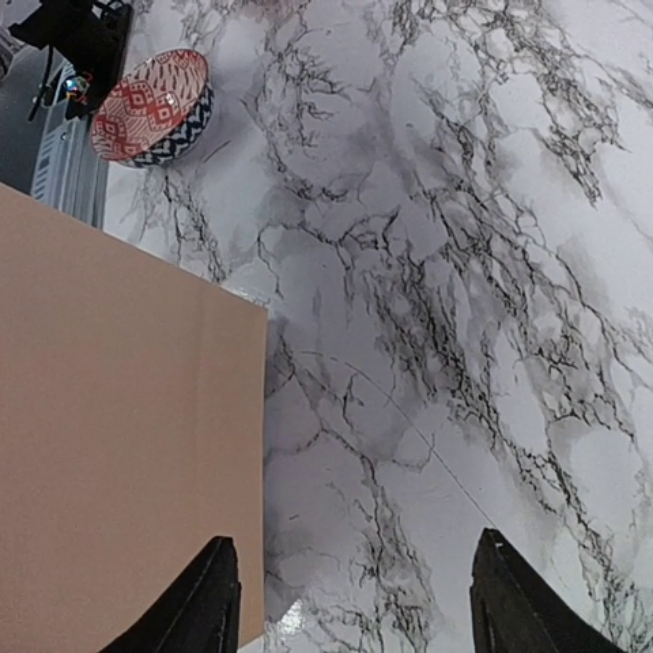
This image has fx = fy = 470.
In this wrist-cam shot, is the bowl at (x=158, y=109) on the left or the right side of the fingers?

I'd say left.

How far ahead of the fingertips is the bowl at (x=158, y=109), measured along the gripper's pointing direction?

Approx. 364 millimetres.

